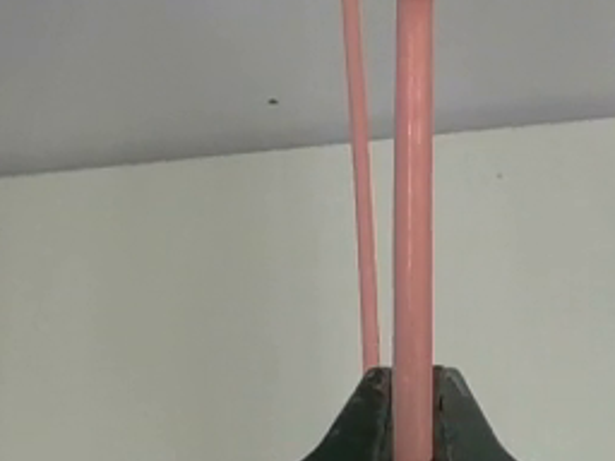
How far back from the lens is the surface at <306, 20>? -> The depth is 62 centimeters.
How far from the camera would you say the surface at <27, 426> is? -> Its depth is about 58 centimeters.
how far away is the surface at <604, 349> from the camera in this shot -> That's 59 centimeters.
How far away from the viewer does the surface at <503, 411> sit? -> About 57 centimeters.
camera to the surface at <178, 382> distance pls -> Roughly 59 centimeters from the viewpoint.
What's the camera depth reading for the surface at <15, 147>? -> 69 centimeters, roughly.
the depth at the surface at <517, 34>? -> The depth is 64 centimeters.
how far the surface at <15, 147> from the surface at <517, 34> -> Roughly 36 centimeters.
